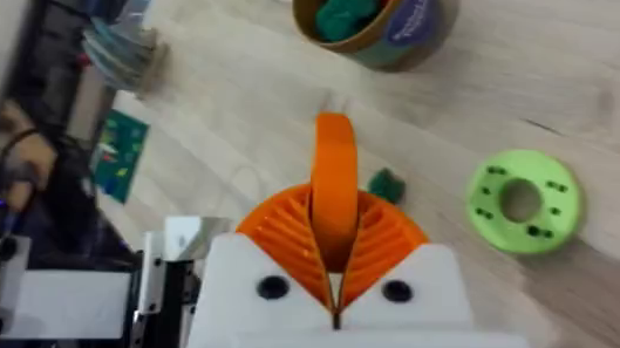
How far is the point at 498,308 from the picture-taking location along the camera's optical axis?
1.204 feet

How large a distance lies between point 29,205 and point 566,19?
114.7cm

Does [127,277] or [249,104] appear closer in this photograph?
[127,277]

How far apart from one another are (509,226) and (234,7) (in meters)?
0.546

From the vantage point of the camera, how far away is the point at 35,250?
3.255ft

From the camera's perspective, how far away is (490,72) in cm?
40.7

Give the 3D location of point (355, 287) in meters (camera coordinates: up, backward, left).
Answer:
(-0.035, -0.132, -0.014)

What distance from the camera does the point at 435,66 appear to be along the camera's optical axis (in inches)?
17.54

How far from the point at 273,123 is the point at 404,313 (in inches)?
19.48

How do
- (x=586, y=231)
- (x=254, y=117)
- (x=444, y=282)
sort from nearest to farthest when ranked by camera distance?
(x=444, y=282) < (x=586, y=231) < (x=254, y=117)

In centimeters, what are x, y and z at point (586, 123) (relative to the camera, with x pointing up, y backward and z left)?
(4.2, -34.7, -22.9)

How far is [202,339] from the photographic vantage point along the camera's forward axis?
111 millimetres

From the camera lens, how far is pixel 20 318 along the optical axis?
361mm

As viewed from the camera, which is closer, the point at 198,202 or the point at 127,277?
the point at 127,277

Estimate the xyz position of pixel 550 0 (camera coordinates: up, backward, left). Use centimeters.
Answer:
(15.8, -38.2, -21.9)

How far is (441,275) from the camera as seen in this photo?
0.127 meters

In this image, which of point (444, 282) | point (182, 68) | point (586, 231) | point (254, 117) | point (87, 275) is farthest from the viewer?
point (182, 68)

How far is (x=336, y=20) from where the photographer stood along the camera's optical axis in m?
0.409

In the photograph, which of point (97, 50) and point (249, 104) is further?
point (97, 50)

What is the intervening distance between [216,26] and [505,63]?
492 mm

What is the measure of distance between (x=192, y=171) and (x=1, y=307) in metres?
0.366

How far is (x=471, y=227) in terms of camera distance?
0.394 metres

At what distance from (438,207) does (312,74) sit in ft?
0.818
